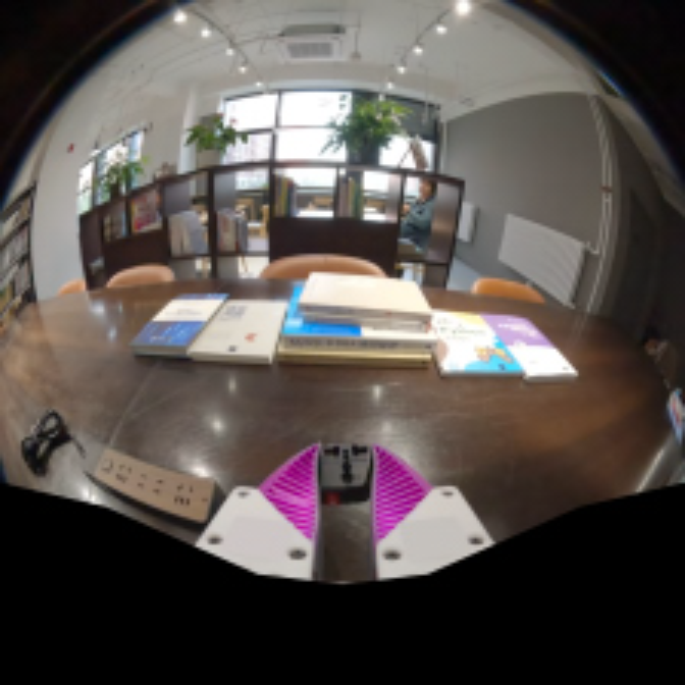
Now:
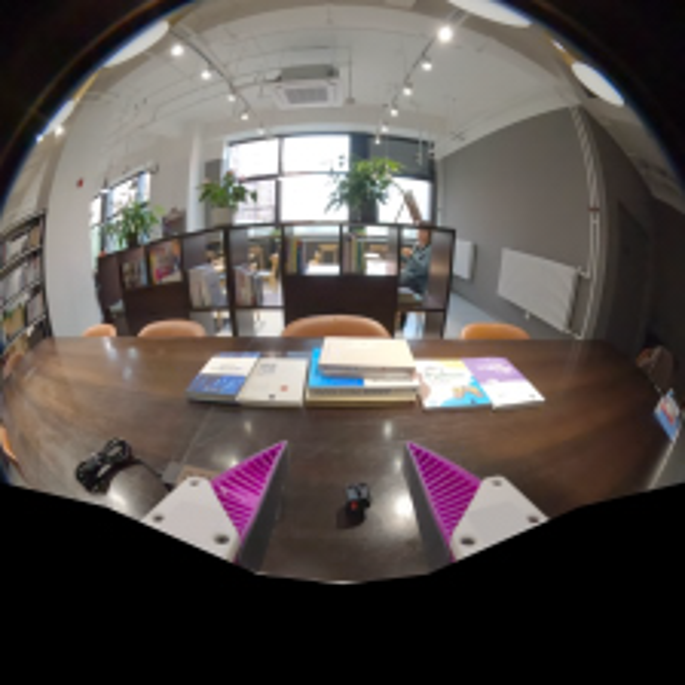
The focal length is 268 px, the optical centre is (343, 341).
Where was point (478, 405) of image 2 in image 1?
[508, 372]
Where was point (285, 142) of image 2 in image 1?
[284, 96]
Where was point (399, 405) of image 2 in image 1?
[408, 365]
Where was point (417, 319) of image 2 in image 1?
[413, 275]
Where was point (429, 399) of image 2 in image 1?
[448, 360]
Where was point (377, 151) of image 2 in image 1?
[380, 109]
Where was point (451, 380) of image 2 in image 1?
[471, 338]
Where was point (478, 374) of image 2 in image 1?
[502, 334]
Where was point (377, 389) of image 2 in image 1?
[379, 342]
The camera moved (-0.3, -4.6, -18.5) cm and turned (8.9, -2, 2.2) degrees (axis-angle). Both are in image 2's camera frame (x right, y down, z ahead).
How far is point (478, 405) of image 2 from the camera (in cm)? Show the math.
Same point in image 1: (508, 372)
Lens distortion: too large to triangulate
Depth ≈ 61.1 cm
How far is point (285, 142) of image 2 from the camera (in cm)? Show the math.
Same point in image 1: (284, 96)
Lens distortion: too large to triangulate
Depth ≈ 499.4 cm
